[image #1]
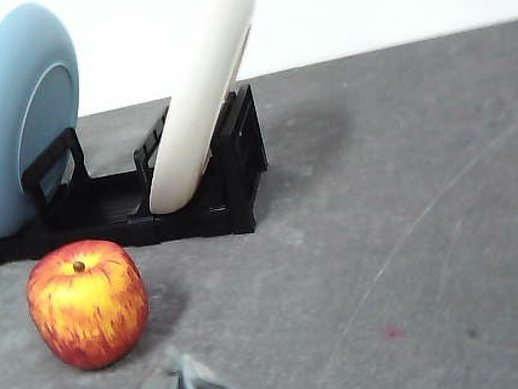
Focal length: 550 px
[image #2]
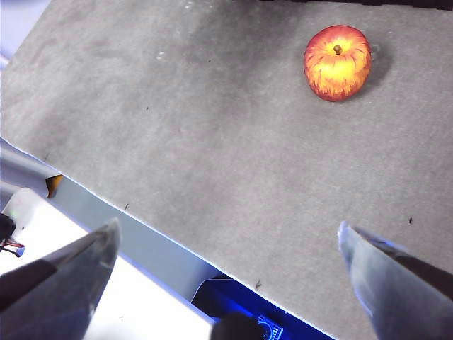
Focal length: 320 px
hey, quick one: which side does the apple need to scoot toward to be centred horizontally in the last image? left
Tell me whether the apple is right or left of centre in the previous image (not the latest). left
